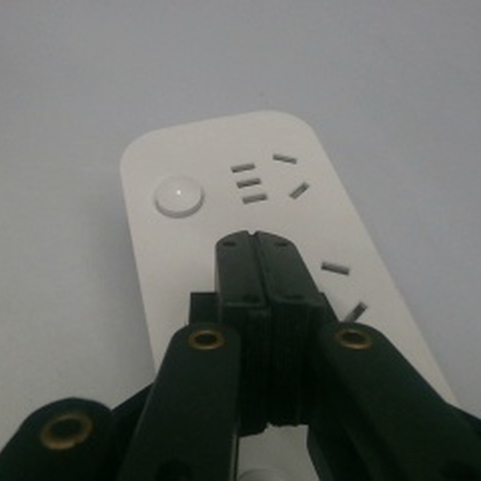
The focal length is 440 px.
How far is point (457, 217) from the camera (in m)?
0.17
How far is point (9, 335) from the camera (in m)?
0.14
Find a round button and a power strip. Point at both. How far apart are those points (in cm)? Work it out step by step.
Round button: at (179, 195), depth ≈ 13.6 cm
Power strip: at (223, 175), depth ≈ 14.3 cm
Offset across the image ≈ 1.6 cm
Depth offset = 14.3 - 13.6 = 0.7 cm
Total distance = √(offset across the image² + depth offset²) = √(1.6² + 0.7²) = 1.7 cm
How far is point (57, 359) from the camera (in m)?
0.14
